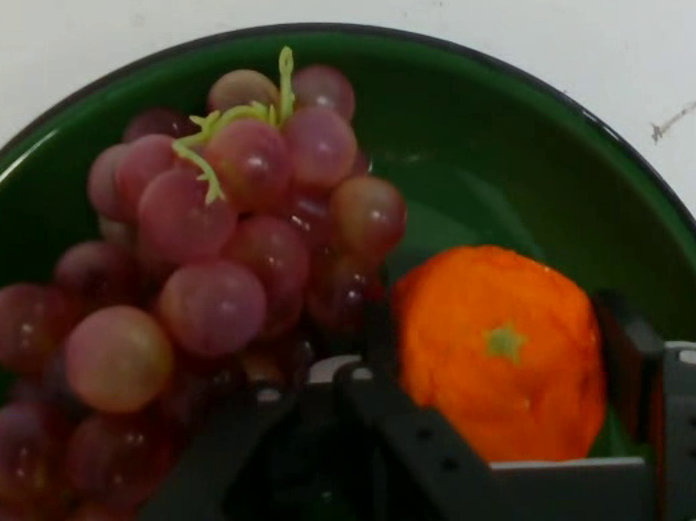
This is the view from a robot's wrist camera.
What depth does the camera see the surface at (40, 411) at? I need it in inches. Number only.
6.7
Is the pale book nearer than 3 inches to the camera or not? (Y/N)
Not in this picture.
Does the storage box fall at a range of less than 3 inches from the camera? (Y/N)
Not in the image.
